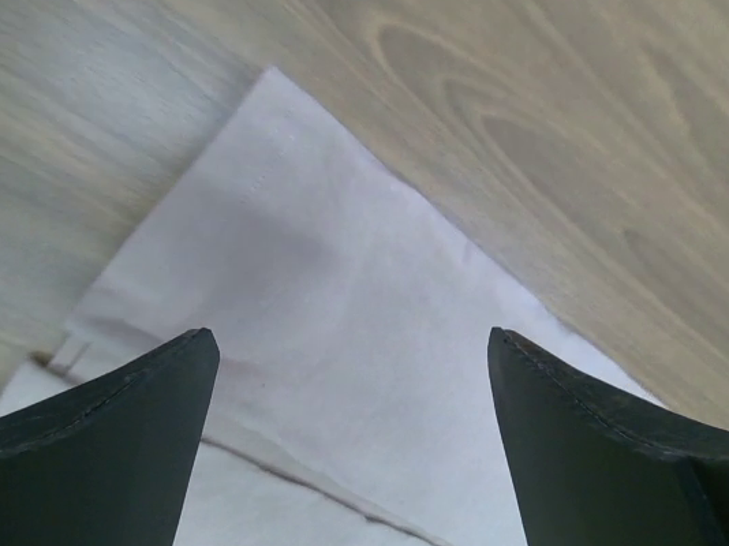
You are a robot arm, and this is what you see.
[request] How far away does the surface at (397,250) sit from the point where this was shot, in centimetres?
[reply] 22.8 centimetres.
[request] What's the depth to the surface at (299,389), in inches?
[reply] 8.9 inches.
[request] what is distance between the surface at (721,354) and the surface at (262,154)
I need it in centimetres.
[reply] 27.2 centimetres.
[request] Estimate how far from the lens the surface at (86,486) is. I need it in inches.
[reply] 3.3 inches.
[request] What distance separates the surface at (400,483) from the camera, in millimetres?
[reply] 249 millimetres.
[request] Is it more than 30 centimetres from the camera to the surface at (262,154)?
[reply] No.
